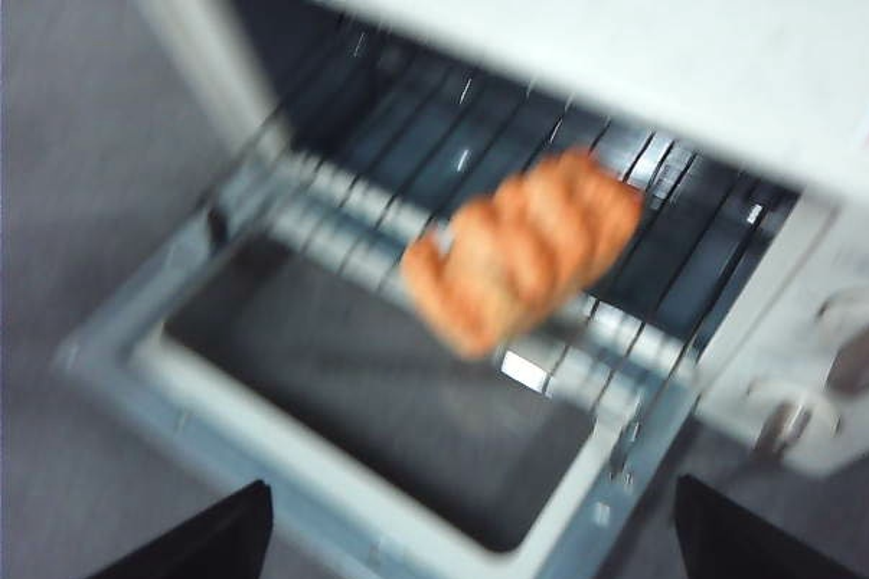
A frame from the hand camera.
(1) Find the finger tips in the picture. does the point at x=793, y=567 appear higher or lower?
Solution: The point at x=793, y=567 is lower in the picture.
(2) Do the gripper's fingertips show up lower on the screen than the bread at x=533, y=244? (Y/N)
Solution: Y.
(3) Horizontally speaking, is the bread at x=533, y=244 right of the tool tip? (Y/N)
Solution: Y.
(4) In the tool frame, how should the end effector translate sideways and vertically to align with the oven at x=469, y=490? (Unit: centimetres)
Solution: It's 0.2 cm left and 12.4 cm down in the gripper's frame.
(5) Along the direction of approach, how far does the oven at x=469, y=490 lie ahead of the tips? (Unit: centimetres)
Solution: 18.8 cm ahead.
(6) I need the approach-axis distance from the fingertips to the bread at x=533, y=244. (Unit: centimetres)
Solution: The bread at x=533, y=244 is 14.8 cm ahead.
